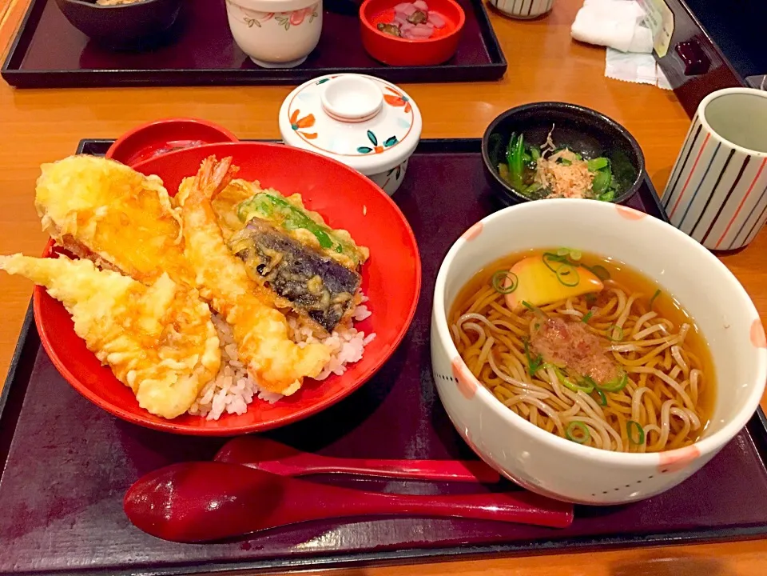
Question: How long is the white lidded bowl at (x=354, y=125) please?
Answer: Estimated 7.9 cm.

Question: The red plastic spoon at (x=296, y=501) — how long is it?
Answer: 18.7 cm, roughly.

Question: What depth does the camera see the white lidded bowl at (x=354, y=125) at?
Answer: I'd estimate 44.7 cm.

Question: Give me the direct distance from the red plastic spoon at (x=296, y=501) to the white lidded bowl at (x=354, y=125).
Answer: Around 21.5 cm, point to point.

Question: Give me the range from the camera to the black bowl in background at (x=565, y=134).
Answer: 48.6 cm.

